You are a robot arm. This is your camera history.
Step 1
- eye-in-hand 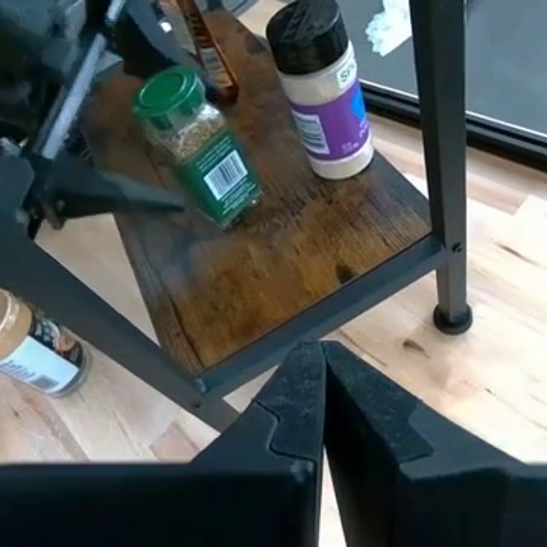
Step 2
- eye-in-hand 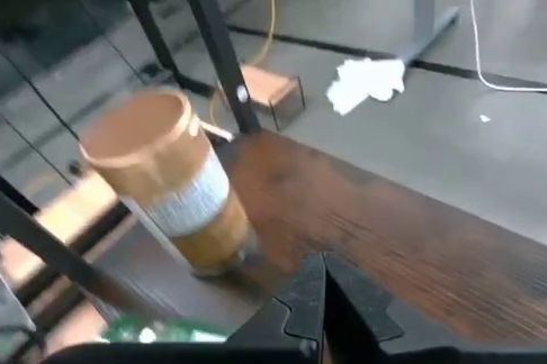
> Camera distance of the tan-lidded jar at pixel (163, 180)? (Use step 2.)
Roughly 17.7cm from the viewpoint.
